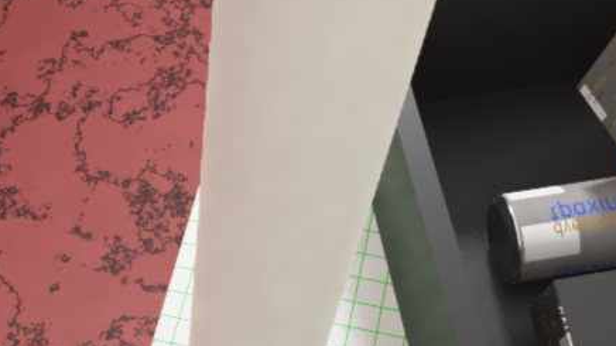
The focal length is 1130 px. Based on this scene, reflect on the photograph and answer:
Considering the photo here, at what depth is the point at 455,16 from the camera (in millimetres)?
691

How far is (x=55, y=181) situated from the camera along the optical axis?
4.942 ft

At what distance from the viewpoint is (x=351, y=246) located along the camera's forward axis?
1.123 feet

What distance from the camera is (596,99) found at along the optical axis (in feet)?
2.127

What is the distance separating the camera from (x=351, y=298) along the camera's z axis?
0.688m

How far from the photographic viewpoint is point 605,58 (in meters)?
0.628

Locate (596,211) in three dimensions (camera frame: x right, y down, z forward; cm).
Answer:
(16.7, 2.2, 66.0)

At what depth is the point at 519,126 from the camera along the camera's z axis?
755 millimetres

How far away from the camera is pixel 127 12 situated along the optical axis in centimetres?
166.6

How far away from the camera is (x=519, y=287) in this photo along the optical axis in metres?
0.692
